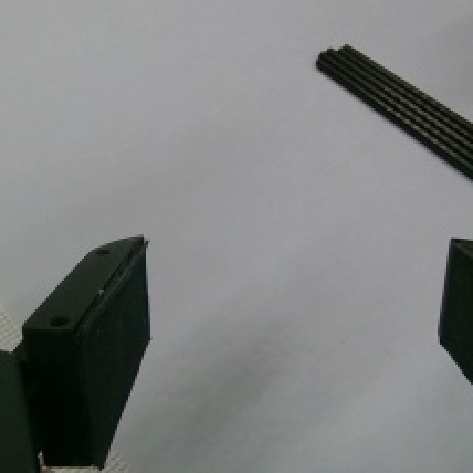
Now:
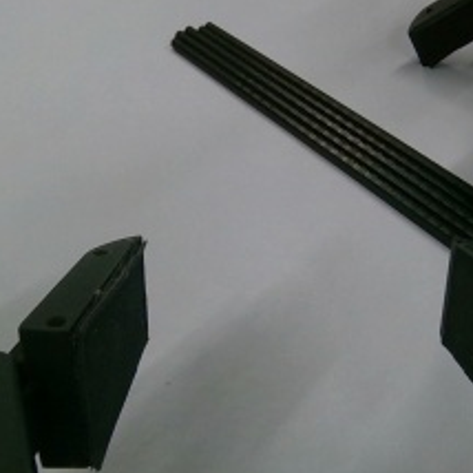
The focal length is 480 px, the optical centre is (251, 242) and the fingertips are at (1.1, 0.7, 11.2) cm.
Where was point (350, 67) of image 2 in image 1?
[469, 86]
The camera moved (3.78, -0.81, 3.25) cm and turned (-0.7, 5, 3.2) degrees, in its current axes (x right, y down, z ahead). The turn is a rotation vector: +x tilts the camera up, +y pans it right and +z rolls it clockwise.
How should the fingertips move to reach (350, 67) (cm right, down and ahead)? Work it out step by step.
Same point in image 1: (469, 86)
Lens distortion: small
Corrected for the turn = (469, 86) rotated by (0.7, -5, -3.2) degrees = (412, 74)
Shift in x = 412 - 350 = 62 px
Pixels from centre = 412 - 251 = 161 px
Depth = (focal length * move right - pixels from centre * move ahead) / shift = (480 * 3.78 - 161 * 3.25) / 62 = (1814.4 - 523.25) / 62 = 1291.15 / 62 = 20.8 cm
Right of the camera = (x - centre x) * depth / focal length = (350 - 251) * 20.8 / 480 = 4.3 cm
Down from the camera = (y - centre y) * depth / focal length = (67 - 242) * 20.8 / 480 = -7.6 cm
Offset = (right, down, depth) - fingertips = (4.3, -7.6, 20.8) - (1.1, 0.7, 11.2) = (3.2, -8.3, 9.6) cm
Would the fingertips close on that exact spot? no
